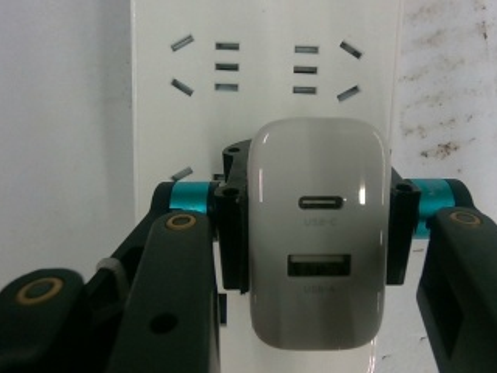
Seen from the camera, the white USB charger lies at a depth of 7.8 cm.
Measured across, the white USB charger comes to 3.2 cm.
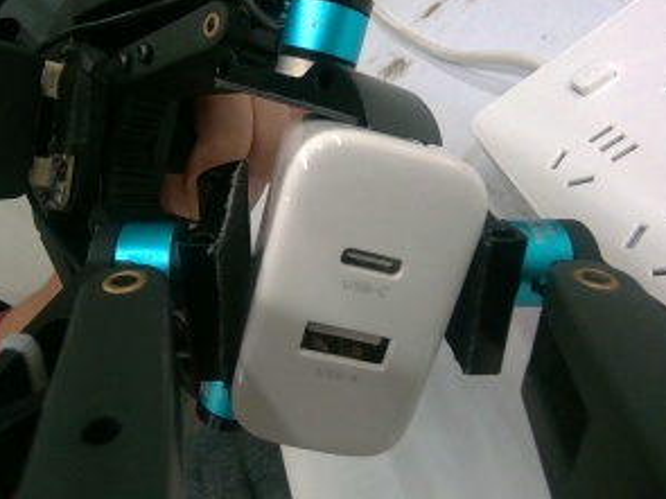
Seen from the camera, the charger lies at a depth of 8.0 cm.
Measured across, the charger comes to 3.3 cm.
